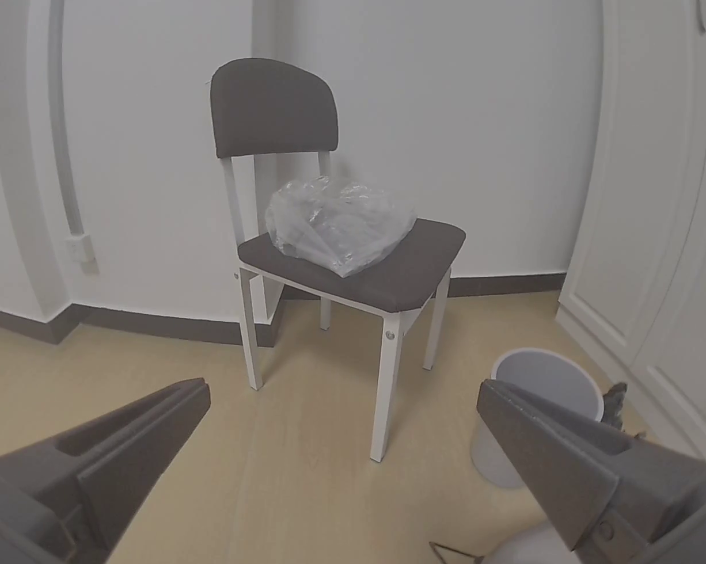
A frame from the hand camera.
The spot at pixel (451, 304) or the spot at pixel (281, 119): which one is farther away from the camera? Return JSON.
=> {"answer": "spot at pixel (451, 304)"}
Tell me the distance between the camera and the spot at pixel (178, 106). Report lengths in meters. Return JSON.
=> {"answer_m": 0.587}
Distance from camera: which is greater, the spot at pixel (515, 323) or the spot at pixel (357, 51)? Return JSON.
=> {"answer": "spot at pixel (515, 323)"}
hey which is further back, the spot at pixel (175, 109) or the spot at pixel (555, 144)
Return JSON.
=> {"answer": "spot at pixel (555, 144)"}
